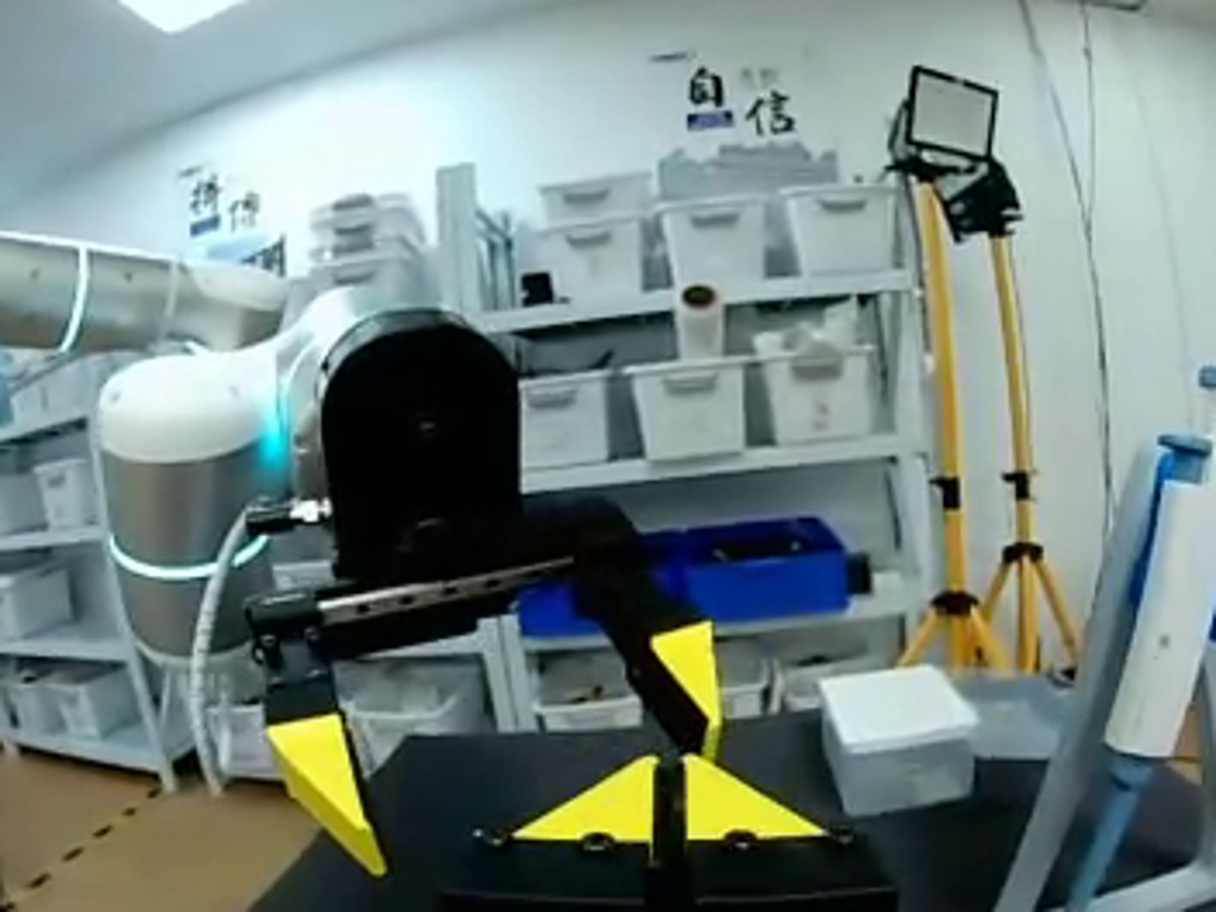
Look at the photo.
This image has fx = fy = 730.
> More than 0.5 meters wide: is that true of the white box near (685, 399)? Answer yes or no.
No.
